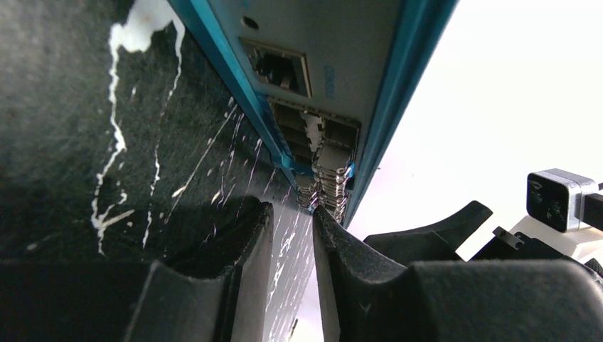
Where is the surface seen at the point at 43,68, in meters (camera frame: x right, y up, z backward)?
(-0.031, 0.013, -0.037)

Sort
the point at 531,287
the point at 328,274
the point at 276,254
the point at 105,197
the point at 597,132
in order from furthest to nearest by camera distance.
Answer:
the point at 597,132
the point at 276,254
the point at 328,274
the point at 105,197
the point at 531,287

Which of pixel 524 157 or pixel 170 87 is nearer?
pixel 170 87

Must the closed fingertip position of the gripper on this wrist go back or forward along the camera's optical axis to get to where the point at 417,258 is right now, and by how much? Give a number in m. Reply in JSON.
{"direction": "forward", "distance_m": 0.136}

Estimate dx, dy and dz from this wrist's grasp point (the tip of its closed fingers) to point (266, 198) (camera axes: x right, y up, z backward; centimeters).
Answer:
(-1.2, 0.6, -0.1)

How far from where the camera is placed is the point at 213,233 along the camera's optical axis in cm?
10.4

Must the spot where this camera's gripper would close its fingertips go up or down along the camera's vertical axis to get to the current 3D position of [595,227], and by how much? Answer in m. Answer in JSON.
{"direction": "down", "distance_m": 0.022}

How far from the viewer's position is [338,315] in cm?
6.6

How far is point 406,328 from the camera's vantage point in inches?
1.43

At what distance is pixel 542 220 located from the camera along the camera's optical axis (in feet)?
0.836

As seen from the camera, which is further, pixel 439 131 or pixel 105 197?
pixel 439 131

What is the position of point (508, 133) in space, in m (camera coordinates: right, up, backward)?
(0.503, 0.096, -0.720)

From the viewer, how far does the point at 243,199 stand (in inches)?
4.71

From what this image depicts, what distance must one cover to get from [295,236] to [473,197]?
2.010 feet

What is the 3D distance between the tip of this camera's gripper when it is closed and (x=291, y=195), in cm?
5.6

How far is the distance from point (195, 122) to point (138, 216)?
0.96 inches

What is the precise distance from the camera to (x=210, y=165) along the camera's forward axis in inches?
3.39

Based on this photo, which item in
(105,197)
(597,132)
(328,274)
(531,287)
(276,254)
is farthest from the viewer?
(597,132)

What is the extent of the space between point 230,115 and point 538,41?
0.711 metres

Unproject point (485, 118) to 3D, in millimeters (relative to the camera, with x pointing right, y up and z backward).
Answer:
(456, 133, -734)

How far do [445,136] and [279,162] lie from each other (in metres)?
0.725

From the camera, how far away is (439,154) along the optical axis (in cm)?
74.8

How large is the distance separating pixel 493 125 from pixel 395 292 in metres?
0.839

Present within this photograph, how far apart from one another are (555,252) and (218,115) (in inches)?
10.50

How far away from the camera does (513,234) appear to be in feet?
0.890

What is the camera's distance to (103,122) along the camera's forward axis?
0.048 metres

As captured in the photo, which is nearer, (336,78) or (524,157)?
(336,78)
